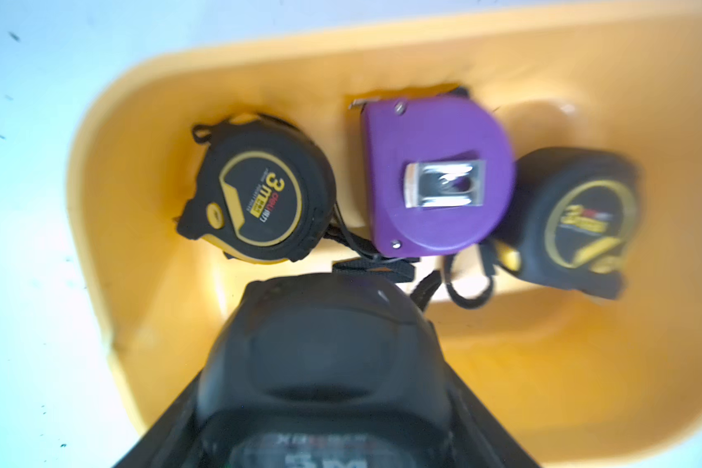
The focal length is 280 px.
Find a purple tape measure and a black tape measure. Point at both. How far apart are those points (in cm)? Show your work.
Purple tape measure: at (440, 153), depth ≈ 12.1 cm
Black tape measure: at (261, 205), depth ≈ 11.9 cm
Gap across the image ≈ 8.0 cm
Depth gap = 12.1 - 11.9 = 0.2 cm
Straight-line distance = √(gap across the image² + depth gap²) = √(8.0² + 0.2²) = 8.0 cm
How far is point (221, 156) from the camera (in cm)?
11.7
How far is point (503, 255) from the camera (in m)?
0.133
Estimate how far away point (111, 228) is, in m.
0.105
